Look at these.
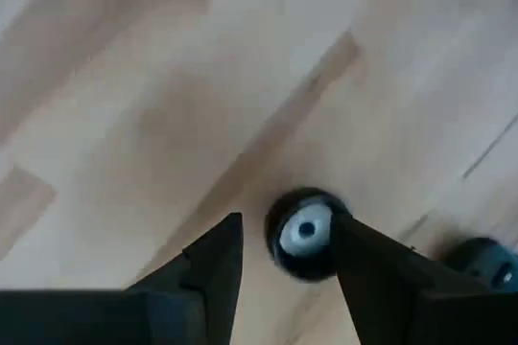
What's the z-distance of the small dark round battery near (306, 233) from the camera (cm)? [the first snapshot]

It's about 12.5 cm away.

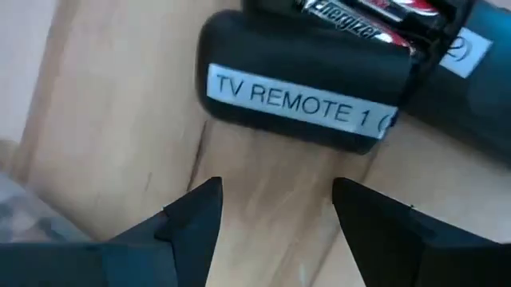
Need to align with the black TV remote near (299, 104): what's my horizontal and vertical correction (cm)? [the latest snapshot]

0.3 cm to the right and 4.0 cm up in the gripper's frame.

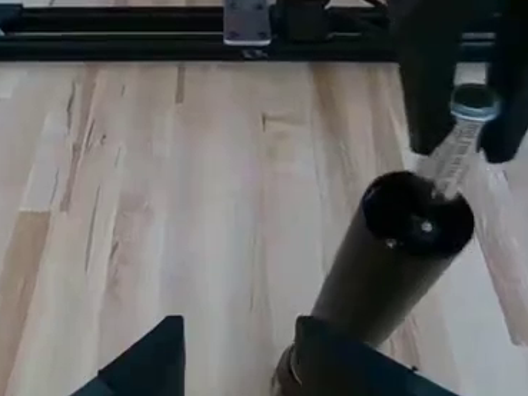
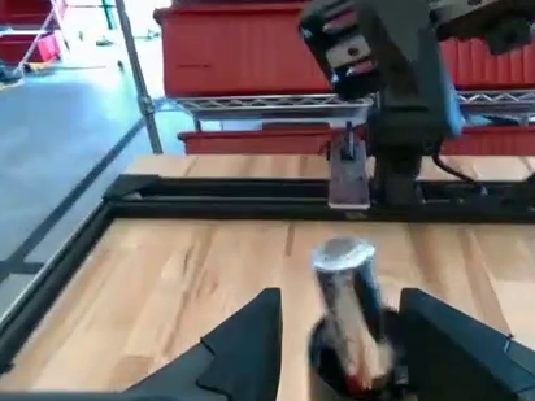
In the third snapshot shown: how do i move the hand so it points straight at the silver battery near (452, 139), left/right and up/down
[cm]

Translate 6.9 cm to the right and 4.1 cm up.

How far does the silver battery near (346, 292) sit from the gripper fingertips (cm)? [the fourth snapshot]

1.0 cm.

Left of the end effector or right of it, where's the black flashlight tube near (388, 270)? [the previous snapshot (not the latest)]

Looks like right.

